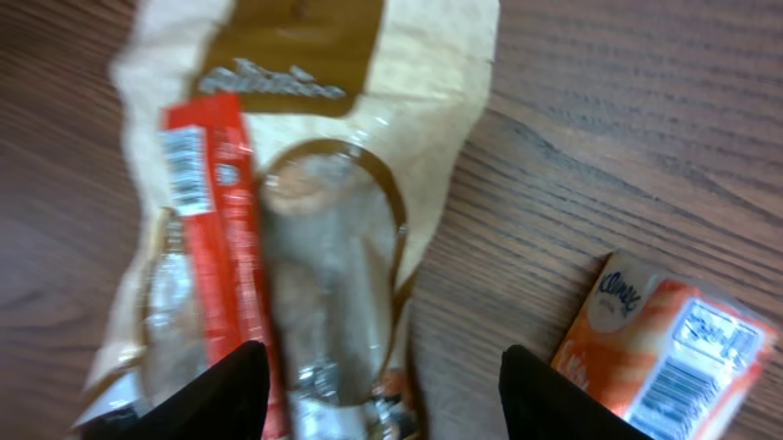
Operator: Judging by the camera view, is the red packet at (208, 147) within 6 centimeters of the gripper's fingertips, straight-line? Return a boolean.
Robot: False
Operator: In the frame, are the gripper jaws left or right of the barcode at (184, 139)?
Robot: right
